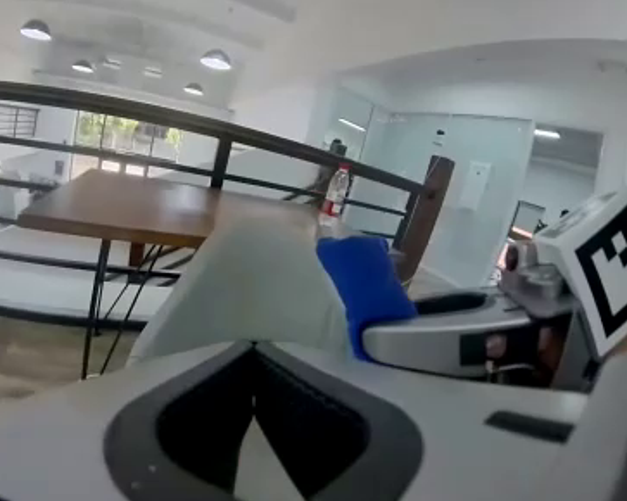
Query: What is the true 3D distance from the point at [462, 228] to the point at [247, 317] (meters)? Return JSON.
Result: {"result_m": 3.826}
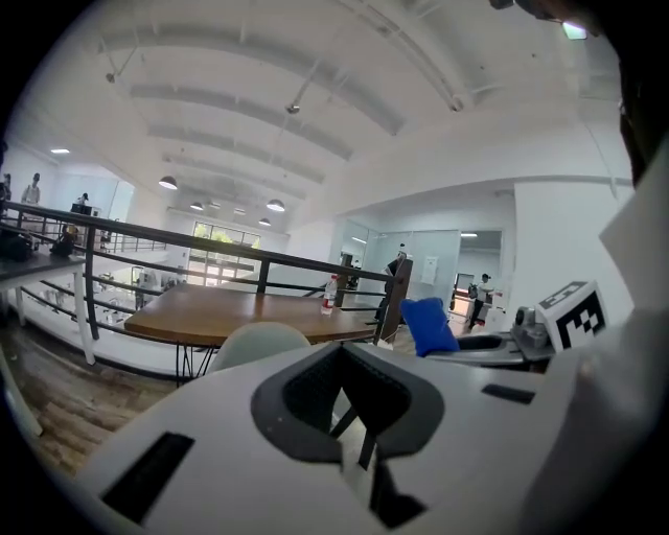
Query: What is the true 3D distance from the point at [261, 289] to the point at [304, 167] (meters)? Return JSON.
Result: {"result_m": 3.811}
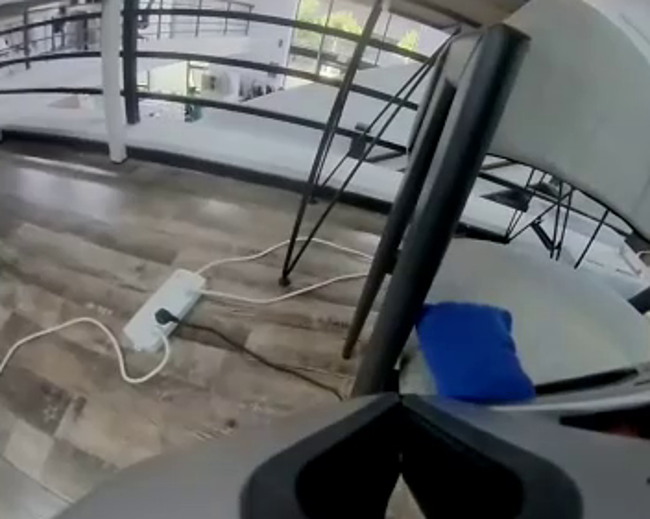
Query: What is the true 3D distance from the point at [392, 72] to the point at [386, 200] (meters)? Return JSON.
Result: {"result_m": 0.484}
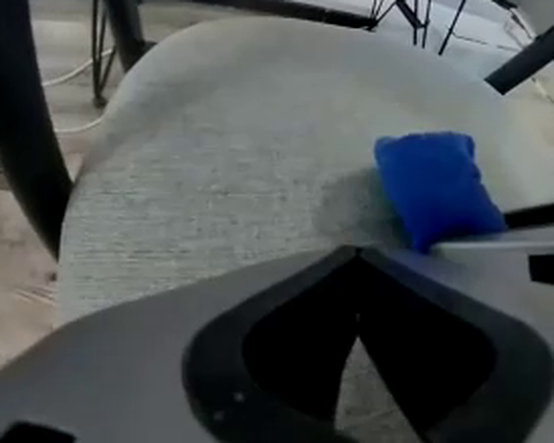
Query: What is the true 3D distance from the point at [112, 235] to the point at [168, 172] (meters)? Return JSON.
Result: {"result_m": 0.042}
